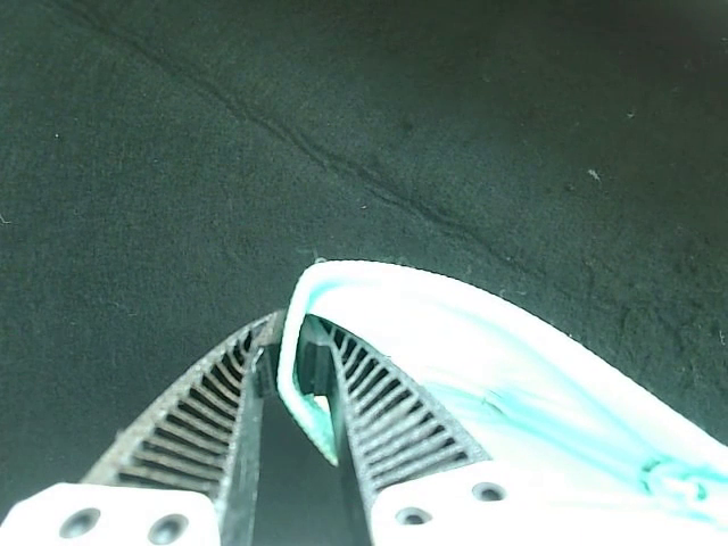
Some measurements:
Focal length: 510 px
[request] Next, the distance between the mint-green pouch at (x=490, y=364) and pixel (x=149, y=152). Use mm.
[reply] 160 mm
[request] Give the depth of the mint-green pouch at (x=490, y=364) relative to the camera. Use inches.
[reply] 7.5 in
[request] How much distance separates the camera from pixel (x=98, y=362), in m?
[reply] 0.183 m
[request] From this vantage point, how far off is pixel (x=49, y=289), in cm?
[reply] 19.0 cm
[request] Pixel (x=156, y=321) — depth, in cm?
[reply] 19.0 cm
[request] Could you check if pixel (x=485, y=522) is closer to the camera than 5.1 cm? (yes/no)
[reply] no
